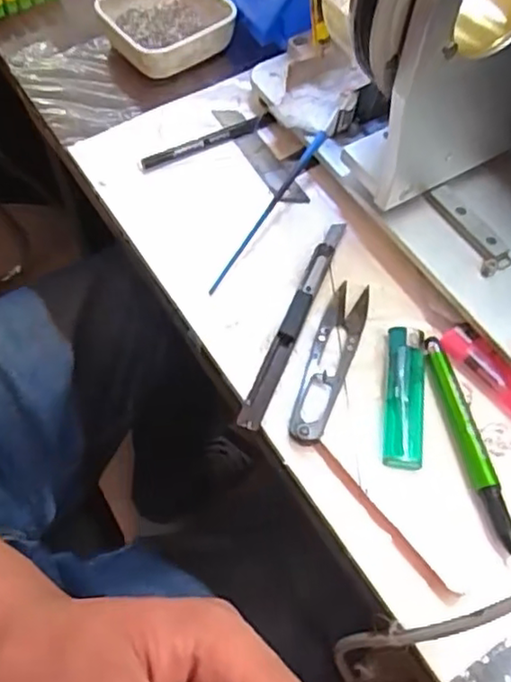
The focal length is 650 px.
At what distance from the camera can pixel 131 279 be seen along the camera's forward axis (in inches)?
21.19

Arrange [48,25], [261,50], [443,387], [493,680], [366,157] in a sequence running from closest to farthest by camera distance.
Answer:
[493,680]
[443,387]
[366,157]
[261,50]
[48,25]

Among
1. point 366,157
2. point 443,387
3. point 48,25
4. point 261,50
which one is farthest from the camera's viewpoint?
point 48,25

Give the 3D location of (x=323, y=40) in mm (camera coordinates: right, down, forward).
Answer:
(41, -184, 403)

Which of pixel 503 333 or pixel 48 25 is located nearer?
pixel 503 333

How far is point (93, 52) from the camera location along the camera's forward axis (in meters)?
0.485

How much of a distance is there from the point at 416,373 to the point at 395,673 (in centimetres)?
66.2

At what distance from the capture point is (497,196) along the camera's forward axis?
389 mm

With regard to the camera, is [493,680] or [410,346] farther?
[410,346]

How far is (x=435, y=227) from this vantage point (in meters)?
0.378

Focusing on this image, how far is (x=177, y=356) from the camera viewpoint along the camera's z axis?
51.9 cm

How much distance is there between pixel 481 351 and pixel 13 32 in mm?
411

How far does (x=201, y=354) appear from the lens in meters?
0.362

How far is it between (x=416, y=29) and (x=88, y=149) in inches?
9.30

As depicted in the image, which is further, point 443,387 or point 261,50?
point 261,50

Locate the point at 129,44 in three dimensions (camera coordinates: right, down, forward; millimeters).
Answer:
(-90, -210, 459)

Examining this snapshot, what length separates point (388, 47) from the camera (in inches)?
11.20

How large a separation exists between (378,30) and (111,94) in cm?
24.6

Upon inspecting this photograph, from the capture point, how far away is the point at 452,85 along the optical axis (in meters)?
0.313

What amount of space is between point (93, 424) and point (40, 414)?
6.7 cm

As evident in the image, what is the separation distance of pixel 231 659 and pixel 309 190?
30.0 centimetres

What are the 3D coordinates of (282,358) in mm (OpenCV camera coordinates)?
(15, 10, 356)

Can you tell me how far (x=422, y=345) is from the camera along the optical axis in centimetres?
35.5
